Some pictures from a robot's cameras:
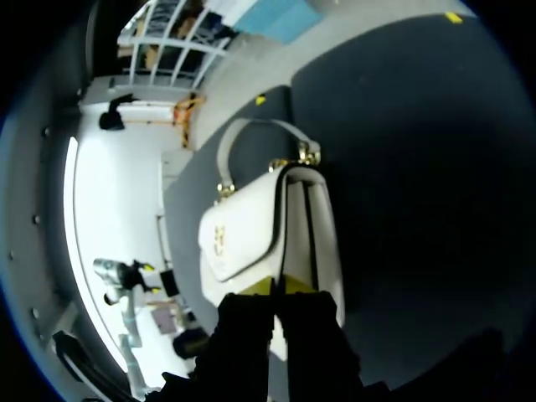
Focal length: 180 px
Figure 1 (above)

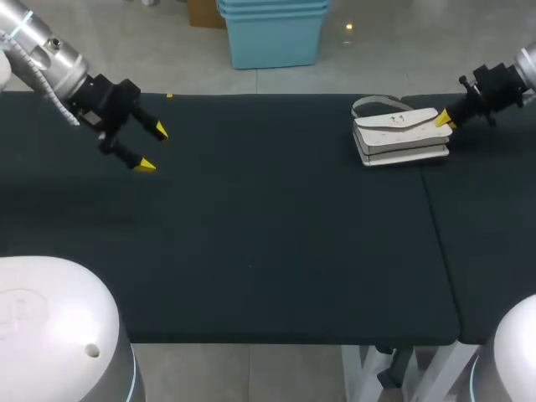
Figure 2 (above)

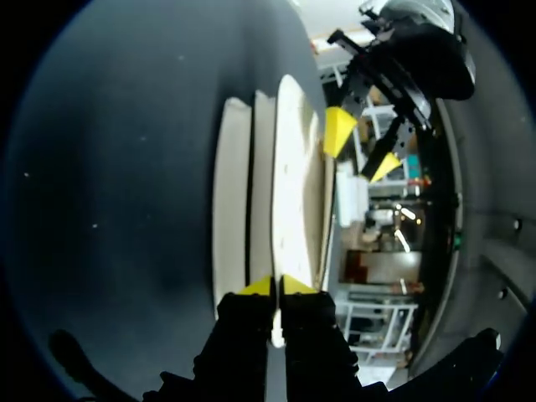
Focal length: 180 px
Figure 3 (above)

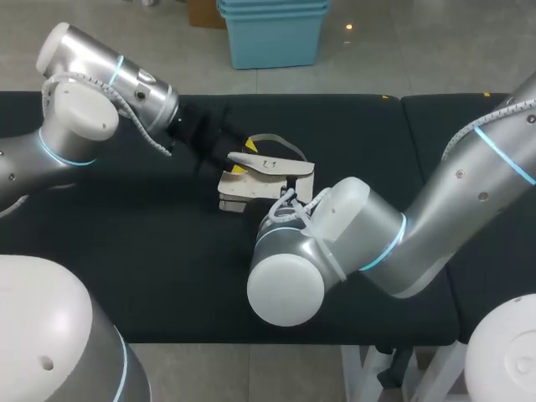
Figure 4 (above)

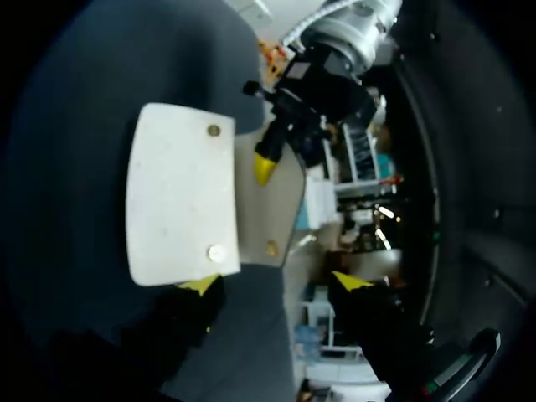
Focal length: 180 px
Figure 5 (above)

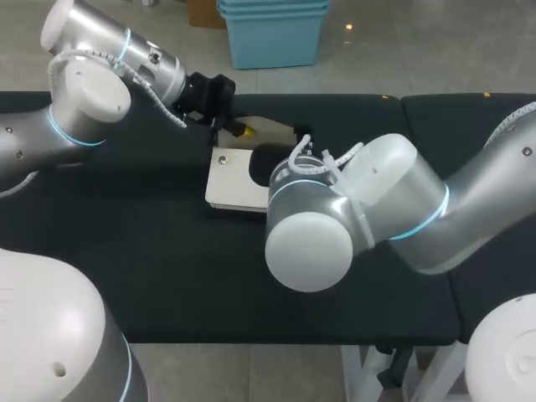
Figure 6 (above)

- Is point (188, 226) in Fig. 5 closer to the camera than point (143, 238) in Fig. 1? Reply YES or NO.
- YES
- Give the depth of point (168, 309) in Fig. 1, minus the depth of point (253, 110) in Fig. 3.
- 2.22 metres
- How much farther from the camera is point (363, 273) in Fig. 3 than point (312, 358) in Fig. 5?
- 1.84 metres
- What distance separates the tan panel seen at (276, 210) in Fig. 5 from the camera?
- about 0.21 metres
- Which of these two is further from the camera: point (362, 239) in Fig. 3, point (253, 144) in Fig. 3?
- point (362, 239) in Fig. 3
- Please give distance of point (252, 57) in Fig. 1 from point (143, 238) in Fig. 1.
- about 3.11 metres
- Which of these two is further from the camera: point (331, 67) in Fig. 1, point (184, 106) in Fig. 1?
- point (184, 106) in Fig. 1
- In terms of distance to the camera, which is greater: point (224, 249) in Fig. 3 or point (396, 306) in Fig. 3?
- point (396, 306) in Fig. 3
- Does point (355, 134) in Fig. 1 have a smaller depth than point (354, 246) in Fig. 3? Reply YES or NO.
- YES
